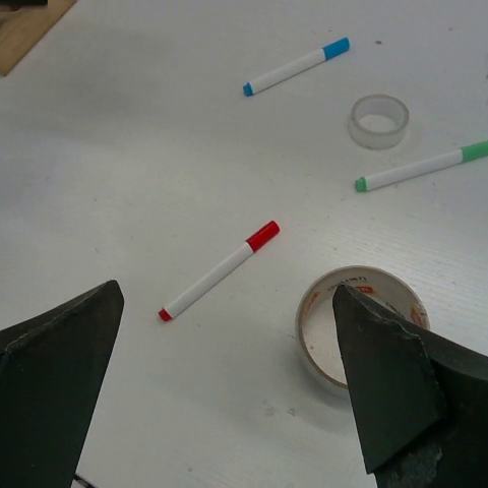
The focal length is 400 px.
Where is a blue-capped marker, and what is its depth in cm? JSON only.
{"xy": [329, 51], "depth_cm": 41.6}
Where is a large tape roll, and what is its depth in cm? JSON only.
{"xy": [390, 287], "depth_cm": 28.1}
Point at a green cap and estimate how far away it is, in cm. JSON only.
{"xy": [485, 147], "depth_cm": 33.9}
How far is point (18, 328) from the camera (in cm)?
9.8
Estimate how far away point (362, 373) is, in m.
0.117
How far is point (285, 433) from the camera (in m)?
0.278
